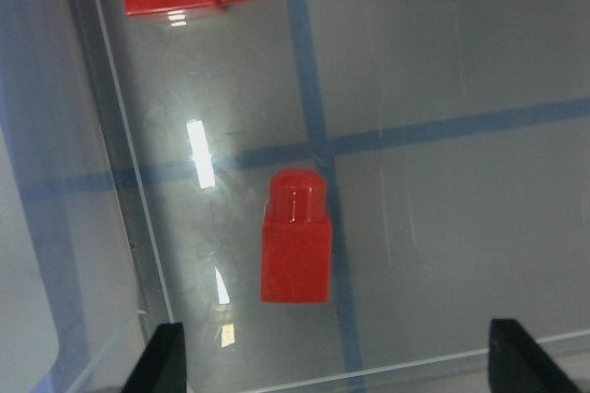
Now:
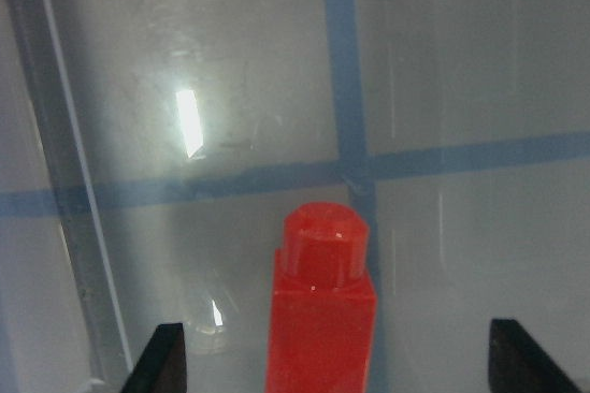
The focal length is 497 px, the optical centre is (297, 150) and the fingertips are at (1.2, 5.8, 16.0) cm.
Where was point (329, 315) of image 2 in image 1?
[300, 238]
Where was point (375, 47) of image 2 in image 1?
[329, 63]
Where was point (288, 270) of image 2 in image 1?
[273, 211]
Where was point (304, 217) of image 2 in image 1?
[283, 176]
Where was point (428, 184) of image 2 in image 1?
[373, 156]
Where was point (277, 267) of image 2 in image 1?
[266, 212]
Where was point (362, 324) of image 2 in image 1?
[323, 244]
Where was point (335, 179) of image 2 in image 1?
[306, 156]
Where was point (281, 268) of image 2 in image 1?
[268, 211]
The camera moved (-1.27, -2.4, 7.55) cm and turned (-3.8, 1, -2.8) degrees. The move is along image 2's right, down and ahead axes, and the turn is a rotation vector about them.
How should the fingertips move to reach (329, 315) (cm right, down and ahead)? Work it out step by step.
Match in image 1: (300, 238)
Lens distortion: small
With the camera's turn undone = (300, 238) rotated by (3.8, -1, 2.8) degrees = (288, 204)
Parallax in y = 204 − 315 = -111 px
Pixels from centre = 204 − 150 = 54 px
Depth = (focal length × move down − pixels from centre × move ahead) / parallax = (497 × (-2.4) − 54 × 7.55) / (-111) = (-1192.8 − 407.7) / (-111) = -1600.5 / (-111) = 14.4 cm
Right of the camera = (x − centre x) × depth / focal length = (329 − 297) × 14.4 / 497 = 0.9 cm
Down from the camera = (y − centre y) × depth / focal length = (315 − 150) × 14.4 / 497 = 4.8 cm
Offset = (right, down, depth) − fingertips = (0.9, 4.8, 14.4) − (1.2, 5.8, 16.0) = (-0.3, -1.0, -1.6) cm
Between the fingers? maybe
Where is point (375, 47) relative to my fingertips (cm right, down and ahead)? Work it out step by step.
Match in image 1: (329, 63)
Lens distortion: small
With the camera's turn undone = (329, 63) rotated by (3.8, -1, 2.8) degrees = (326, 30)
Parallax in x = 326 − 375 = -49 px
Pixels from centre = 326 − 297 = 29 px
Depth = (focal length × move right − pixels from centre × move ahead) / parallax = (497 × (-1.27) − 29 × 7.55) / (-49) = (-631.19 − 218.95) / (-49) = -850.14 / (-49) = 17.3 cm
Right of the camera = (x − centre x) × depth / focal length = (375 − 297) × 17.3 / 497 = 2.7 cm
Down from the camera = (y − centre y) × depth / focal length = (47 − 150) × 17.3 / 497 = -3.6 cm
Offset = (right, down, depth) − fingertips = (2.7, -3.6, 17.3) − (1.2, 5.8, 16.0) = (1.5, -9.4, 1.3) cm
Between the fingers? no
